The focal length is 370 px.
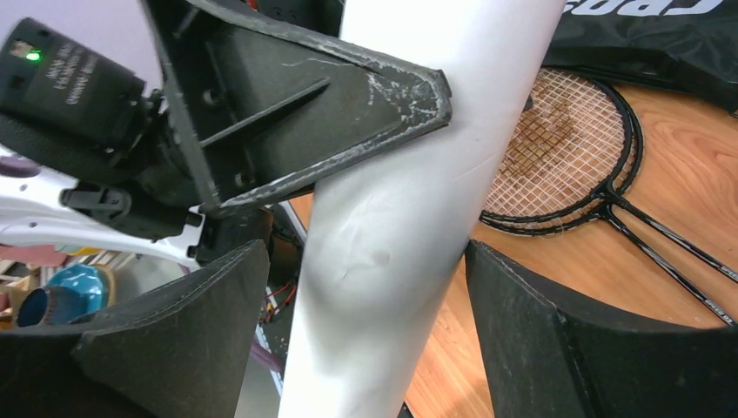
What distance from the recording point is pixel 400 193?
0.368 feet

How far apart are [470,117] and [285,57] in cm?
5.7

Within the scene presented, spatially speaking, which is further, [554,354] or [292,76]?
[292,76]

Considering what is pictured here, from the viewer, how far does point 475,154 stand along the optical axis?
10.9 cm

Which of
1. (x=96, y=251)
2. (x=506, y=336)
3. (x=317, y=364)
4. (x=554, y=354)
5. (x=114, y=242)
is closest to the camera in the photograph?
(x=554, y=354)

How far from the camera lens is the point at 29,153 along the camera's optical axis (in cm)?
18.0

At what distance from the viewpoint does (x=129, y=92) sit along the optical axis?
7.29 inches

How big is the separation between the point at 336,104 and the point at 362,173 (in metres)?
0.022

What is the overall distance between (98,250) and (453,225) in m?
0.784

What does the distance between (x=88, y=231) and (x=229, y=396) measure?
1.071 feet

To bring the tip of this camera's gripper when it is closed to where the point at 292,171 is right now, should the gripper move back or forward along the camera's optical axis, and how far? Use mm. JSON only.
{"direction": "back", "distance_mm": 28}

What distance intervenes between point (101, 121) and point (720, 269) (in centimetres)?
43.0

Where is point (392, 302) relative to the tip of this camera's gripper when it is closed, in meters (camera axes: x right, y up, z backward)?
(0.016, -0.016, 0.015)

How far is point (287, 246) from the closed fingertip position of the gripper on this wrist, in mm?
341

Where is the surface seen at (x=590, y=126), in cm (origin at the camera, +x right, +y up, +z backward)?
(23.3, 8.3, -38.4)

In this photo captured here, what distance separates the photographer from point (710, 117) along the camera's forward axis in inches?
13.59

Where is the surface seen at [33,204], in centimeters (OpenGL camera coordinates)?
(-24.3, 0.2, -27.1)

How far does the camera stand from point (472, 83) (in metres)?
0.097

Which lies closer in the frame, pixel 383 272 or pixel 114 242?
pixel 383 272

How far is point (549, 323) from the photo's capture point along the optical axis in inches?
3.16

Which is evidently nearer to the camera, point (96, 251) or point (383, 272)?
point (383, 272)

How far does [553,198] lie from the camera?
37.5 centimetres

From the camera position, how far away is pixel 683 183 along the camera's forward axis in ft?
1.102

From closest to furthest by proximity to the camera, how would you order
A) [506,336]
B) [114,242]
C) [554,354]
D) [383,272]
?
[554,354]
[506,336]
[383,272]
[114,242]

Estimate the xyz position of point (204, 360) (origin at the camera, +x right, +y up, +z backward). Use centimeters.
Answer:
(-4.1, -3.9, -9.5)

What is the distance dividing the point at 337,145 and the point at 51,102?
14.6 centimetres

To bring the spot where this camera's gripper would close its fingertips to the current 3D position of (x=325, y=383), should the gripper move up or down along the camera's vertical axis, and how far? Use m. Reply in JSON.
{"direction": "down", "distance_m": 0.056}
